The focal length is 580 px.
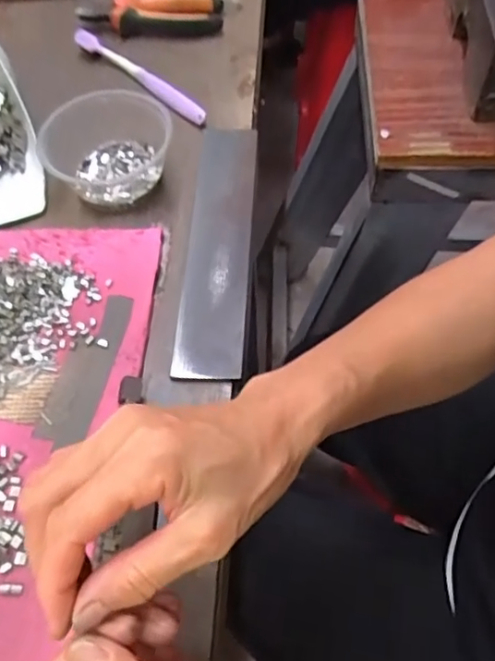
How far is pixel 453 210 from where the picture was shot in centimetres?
61.7

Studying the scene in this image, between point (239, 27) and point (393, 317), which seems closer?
point (393, 317)

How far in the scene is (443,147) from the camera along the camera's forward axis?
0.565 m

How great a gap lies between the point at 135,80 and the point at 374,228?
295mm

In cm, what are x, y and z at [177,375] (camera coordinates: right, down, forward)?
(-4.8, 3.1, 40.2)

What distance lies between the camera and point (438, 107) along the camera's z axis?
1.925ft

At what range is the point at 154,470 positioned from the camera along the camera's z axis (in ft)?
0.717

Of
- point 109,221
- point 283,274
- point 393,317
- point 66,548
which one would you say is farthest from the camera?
point 283,274

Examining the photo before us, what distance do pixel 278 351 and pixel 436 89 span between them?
520mm

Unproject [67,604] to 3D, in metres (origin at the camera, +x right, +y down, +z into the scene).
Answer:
(-0.068, 0.104, 0.220)

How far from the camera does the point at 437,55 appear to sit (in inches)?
25.36

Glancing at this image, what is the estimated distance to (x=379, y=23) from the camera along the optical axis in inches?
26.18

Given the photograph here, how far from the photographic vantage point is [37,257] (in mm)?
443

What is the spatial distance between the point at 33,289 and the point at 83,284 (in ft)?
0.118

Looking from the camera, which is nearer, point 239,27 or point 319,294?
point 239,27

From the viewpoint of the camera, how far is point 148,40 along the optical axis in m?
0.599

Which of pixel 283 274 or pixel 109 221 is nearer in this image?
pixel 109 221

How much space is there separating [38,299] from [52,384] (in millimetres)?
68

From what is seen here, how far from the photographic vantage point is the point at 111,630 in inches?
8.91

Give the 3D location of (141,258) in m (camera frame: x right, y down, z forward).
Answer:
(-0.082, -0.056, 0.446)

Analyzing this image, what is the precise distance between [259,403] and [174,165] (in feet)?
0.999

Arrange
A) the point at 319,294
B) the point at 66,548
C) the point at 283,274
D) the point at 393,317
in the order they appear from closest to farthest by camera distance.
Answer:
the point at 66,548, the point at 393,317, the point at 319,294, the point at 283,274

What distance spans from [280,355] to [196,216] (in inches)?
22.07
